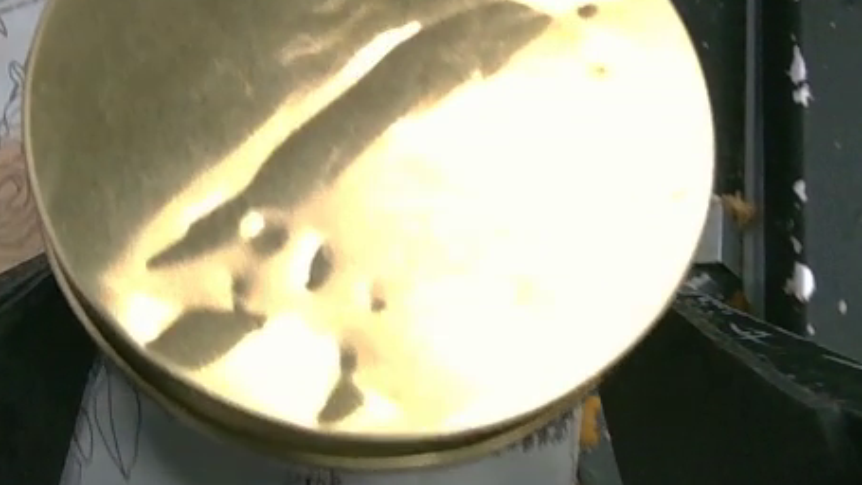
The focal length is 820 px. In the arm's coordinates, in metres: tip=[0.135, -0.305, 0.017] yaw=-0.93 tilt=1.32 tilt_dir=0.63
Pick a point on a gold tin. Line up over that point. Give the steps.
Gold tin: pixel (368, 107)
Where the gripper would land: (335, 264)
Offset right in the image ≈ 0.000 m
Offset up in the image ≈ -0.001 m
Image right, in the arm's axes = (cos(yaw), sin(yaw)) = (cos(-0.93), sin(-0.93)) = (0.598, -0.802)
Image up, in the arm's axes = (-sin(yaw), cos(yaw)) = (0.802, 0.598)
Move = offset right * image right + offset up * image up = 0.000 * (0.598, -0.802) + (-0.001) * (0.802, 0.598) = (-0.001, -0.001) m
Target = tip + move = (0.135, -0.305) + (-0.001, -0.001) = (0.134, -0.306) m
Length of the move = sqrt((-0.001)^2 + (-0.001)^2) = 0.001 m
Already lined up (within 0.02 m)? 0.001 < 0.02, so yes
